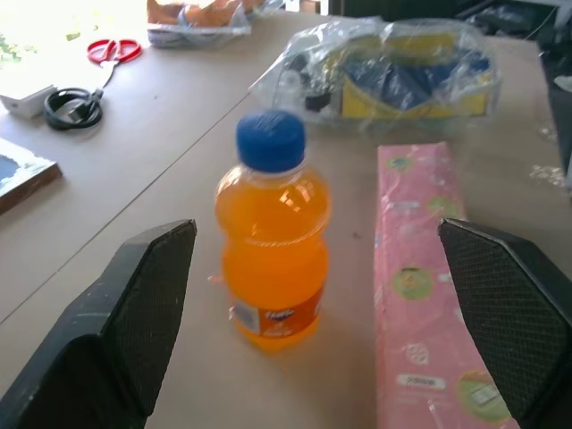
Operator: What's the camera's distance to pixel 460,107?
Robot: 36.1 cm
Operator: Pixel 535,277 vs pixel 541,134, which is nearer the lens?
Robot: pixel 535,277
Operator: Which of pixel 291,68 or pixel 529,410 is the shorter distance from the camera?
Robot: pixel 529,410
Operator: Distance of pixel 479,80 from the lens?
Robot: 34.7 cm
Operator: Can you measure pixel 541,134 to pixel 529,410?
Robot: 42.4 cm
